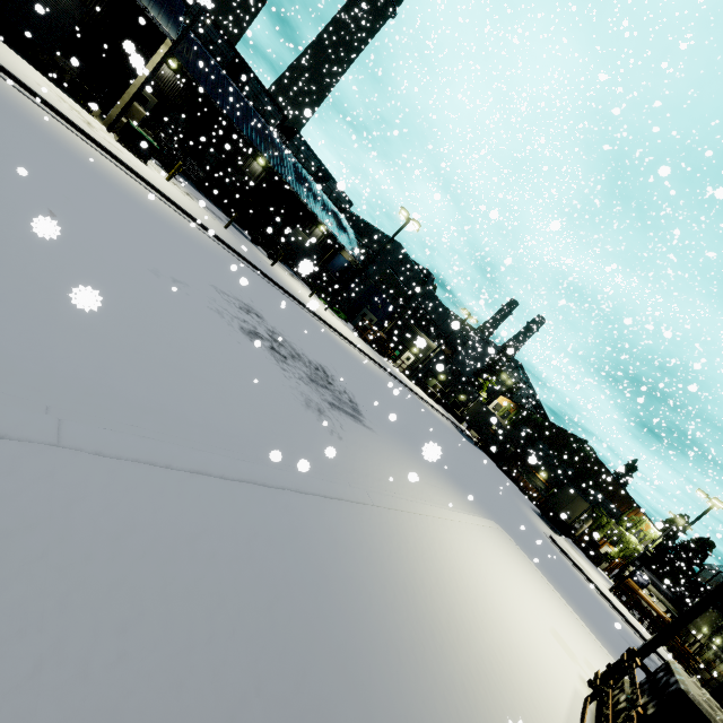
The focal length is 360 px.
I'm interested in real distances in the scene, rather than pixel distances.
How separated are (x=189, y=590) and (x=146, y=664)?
580 mm

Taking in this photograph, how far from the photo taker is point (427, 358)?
4069 cm

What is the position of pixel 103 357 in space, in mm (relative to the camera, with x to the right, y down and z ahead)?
(-3272, -50, 4582)

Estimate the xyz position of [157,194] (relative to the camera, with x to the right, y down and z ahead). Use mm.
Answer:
(-8536, -6975, 15133)

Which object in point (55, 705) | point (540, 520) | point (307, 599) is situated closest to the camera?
point (55, 705)

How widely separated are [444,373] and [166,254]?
38.1 m

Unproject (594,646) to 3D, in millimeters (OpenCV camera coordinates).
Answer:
(7038, 8606, 10906)

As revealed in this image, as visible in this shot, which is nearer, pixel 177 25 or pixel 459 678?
pixel 459 678

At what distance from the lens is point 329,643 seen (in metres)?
3.40

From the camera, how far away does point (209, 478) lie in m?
3.90

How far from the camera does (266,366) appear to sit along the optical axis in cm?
898

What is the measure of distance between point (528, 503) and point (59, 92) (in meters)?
44.9

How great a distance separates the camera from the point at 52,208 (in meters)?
6.81

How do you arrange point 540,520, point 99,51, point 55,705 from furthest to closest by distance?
1. point 540,520
2. point 99,51
3. point 55,705

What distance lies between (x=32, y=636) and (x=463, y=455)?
2668cm

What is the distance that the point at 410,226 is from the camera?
7207mm

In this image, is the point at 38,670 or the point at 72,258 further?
the point at 72,258

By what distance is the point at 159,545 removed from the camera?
2883 mm

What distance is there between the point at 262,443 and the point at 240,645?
3.37 metres

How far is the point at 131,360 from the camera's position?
16.3 ft

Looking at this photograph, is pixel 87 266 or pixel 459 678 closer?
pixel 459 678

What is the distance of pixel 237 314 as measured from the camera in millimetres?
10656

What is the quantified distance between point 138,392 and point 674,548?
9727 centimetres
